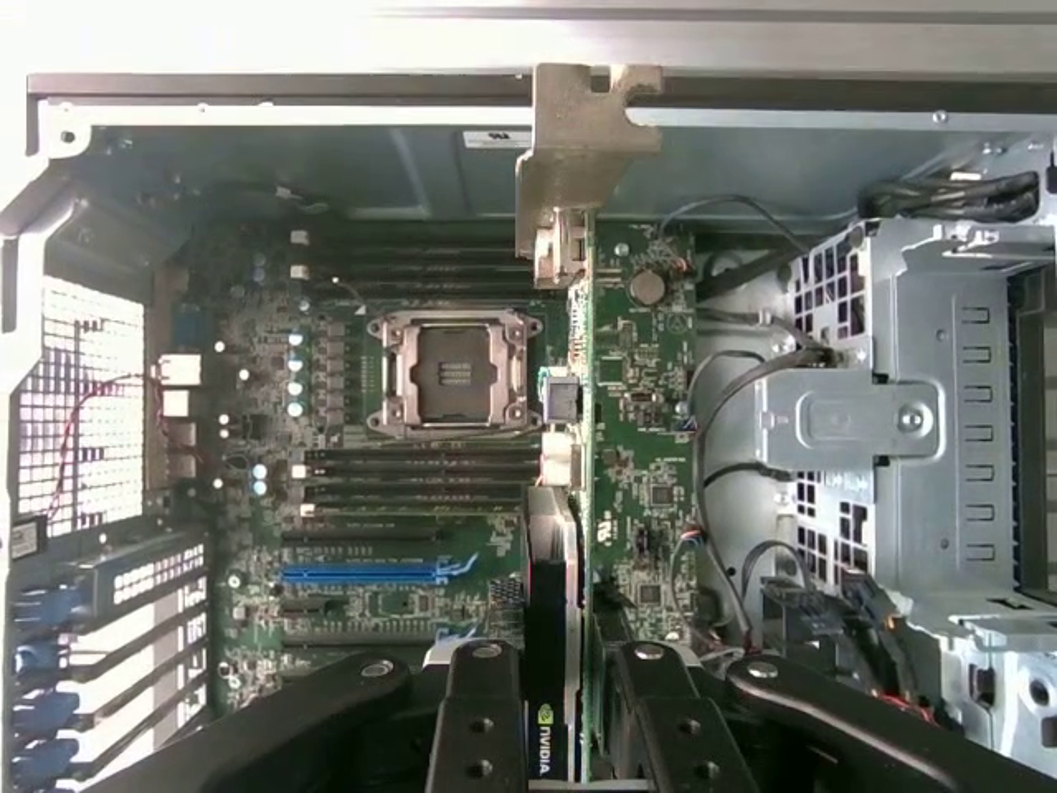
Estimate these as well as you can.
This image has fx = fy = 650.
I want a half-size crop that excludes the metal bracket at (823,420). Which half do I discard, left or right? Right.
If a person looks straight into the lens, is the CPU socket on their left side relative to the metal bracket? No.
